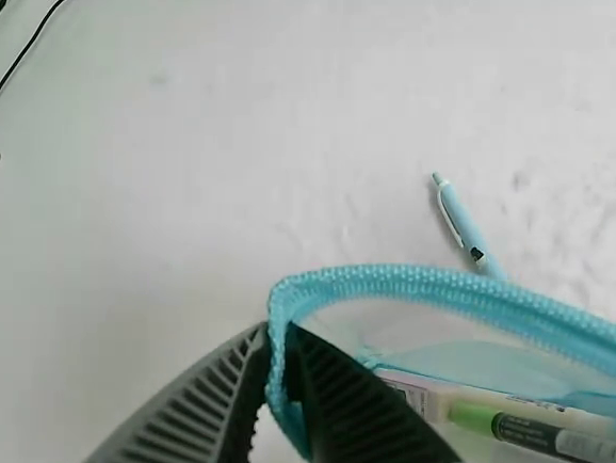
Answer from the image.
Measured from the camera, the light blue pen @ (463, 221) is 27.7 cm away.
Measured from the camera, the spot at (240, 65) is 31.9 cm away.
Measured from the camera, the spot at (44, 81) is 33.6 cm away.
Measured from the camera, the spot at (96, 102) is 32.8 cm away.
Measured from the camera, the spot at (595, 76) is 28.8 cm away.
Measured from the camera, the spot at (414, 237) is 28.4 cm away.
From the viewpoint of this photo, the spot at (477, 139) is 28.9 cm away.
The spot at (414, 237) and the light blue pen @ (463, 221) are 2.8 cm apart.
